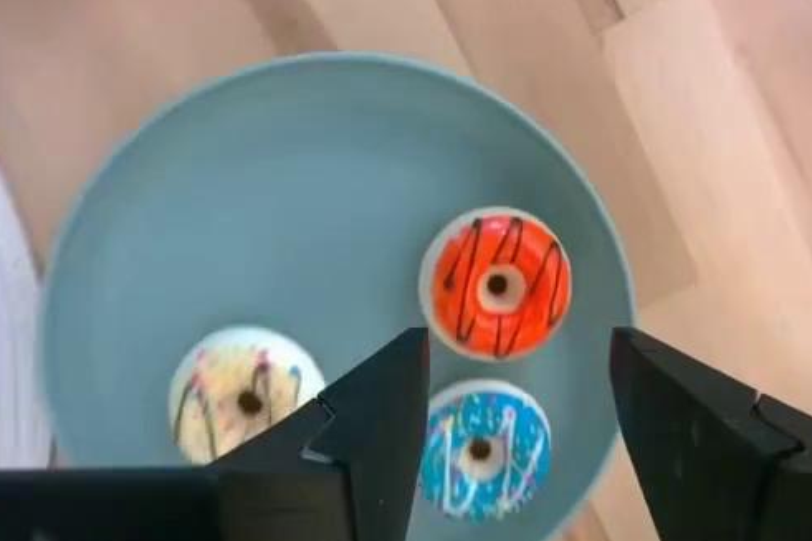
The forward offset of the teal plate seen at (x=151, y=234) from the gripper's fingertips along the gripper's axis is 6.7 centimeters.
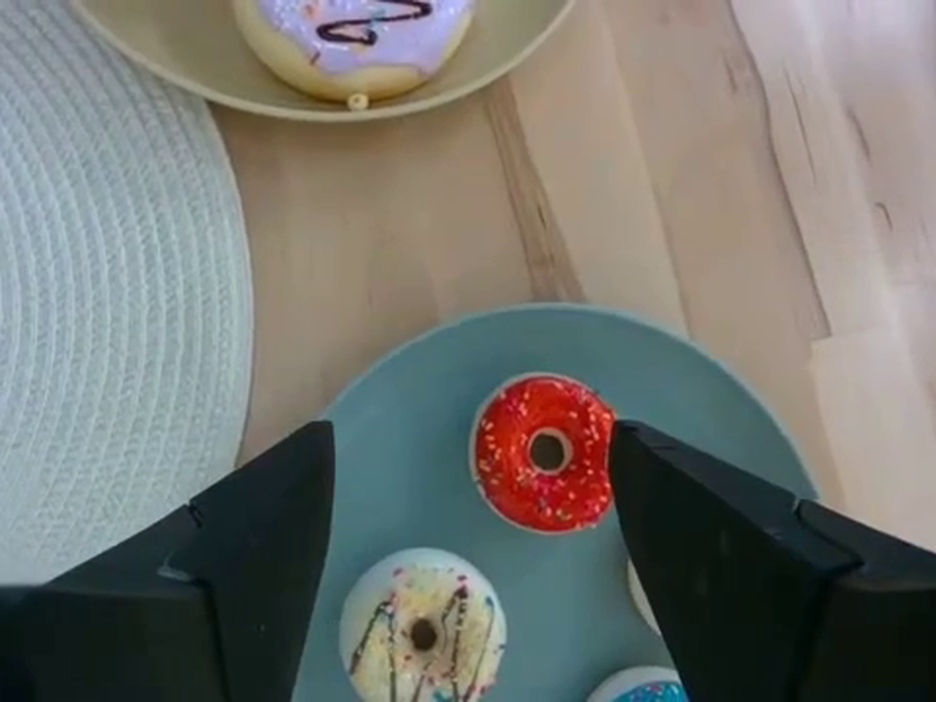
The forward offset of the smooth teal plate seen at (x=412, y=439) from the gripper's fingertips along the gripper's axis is 8.3 centimeters.
